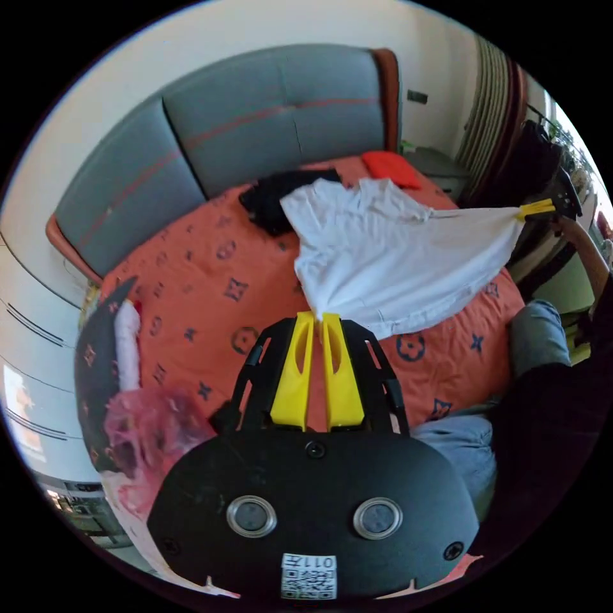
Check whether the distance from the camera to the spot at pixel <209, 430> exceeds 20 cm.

yes

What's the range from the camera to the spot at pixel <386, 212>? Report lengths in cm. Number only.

53.5

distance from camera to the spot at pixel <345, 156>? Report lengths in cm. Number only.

73.5

